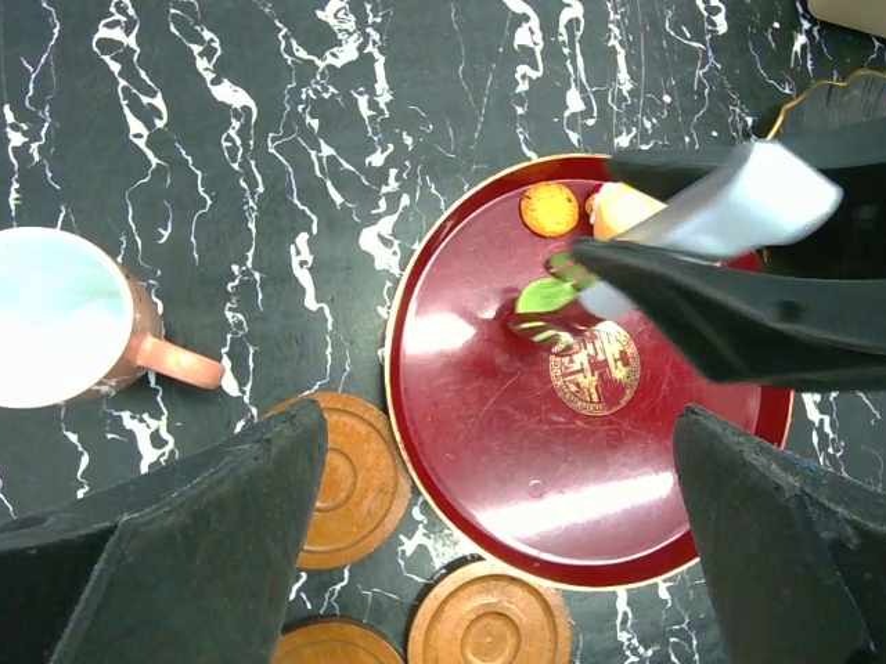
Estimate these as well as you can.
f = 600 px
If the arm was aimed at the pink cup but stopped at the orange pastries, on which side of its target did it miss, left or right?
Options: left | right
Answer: right
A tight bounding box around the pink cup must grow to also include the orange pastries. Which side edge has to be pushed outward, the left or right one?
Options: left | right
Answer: right
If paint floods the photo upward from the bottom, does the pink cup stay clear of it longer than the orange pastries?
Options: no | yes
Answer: no
